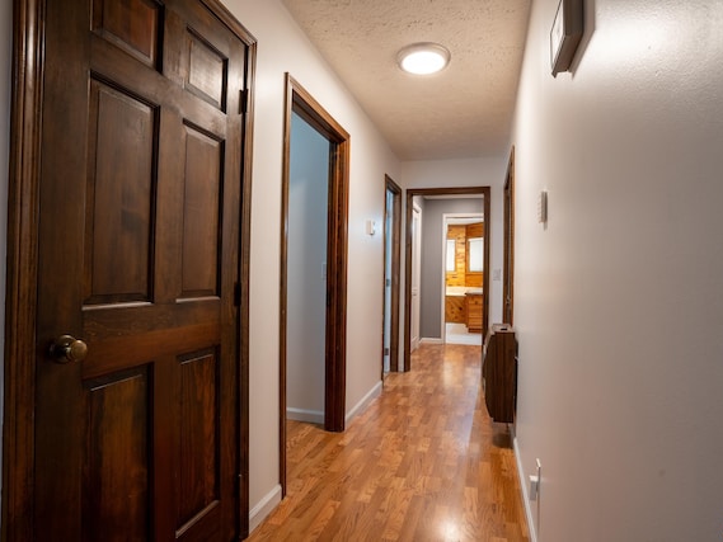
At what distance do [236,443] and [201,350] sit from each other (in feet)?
1.50

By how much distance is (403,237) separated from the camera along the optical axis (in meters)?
4.89

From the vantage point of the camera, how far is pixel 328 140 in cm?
300

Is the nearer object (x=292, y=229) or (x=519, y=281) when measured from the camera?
(x=519, y=281)

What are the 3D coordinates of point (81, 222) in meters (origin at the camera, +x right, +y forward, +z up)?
(-0.70, 1.07, 0.12)

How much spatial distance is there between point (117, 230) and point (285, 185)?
3.33 feet

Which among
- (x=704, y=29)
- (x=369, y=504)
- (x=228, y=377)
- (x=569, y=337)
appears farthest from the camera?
(x=369, y=504)

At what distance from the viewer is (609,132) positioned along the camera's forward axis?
0.79 metres

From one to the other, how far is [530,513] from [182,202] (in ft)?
6.15

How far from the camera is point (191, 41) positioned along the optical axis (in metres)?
1.46

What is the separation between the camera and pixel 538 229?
180cm

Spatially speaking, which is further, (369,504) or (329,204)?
(329,204)

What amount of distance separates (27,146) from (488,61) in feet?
7.97

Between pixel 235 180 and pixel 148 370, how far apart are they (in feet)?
2.56

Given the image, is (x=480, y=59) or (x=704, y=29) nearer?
(x=704, y=29)

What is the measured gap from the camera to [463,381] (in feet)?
14.6

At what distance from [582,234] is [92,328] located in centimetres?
126

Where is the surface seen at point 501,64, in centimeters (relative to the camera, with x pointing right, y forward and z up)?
(86, 259, 127)

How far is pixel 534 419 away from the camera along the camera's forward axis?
182 centimetres

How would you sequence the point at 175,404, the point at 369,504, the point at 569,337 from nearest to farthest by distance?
the point at 569,337 → the point at 175,404 → the point at 369,504

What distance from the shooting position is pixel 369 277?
3.59 m

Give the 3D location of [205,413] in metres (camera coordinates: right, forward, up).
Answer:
(-0.57, 1.56, -0.52)

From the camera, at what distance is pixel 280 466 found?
6.84 feet
